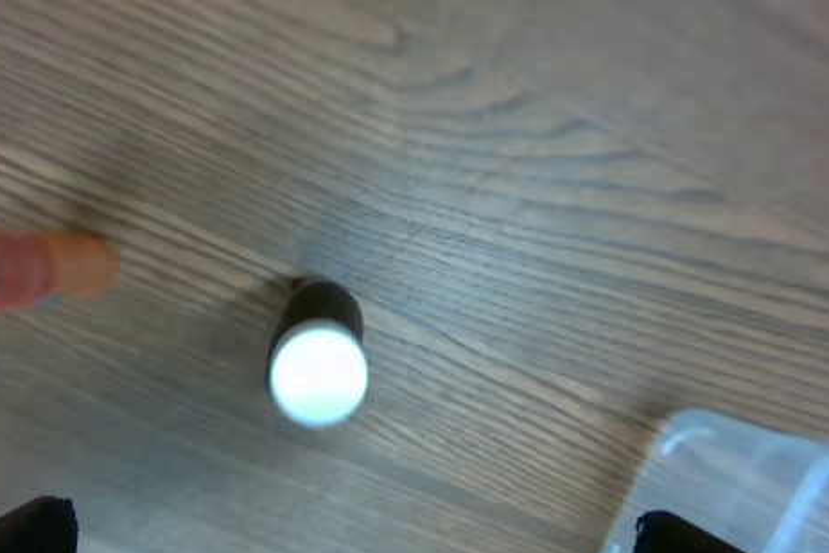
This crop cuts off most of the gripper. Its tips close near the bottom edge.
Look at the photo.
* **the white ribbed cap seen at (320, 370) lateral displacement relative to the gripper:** left by 0.9cm
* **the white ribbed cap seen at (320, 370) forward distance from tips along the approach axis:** 7.9cm
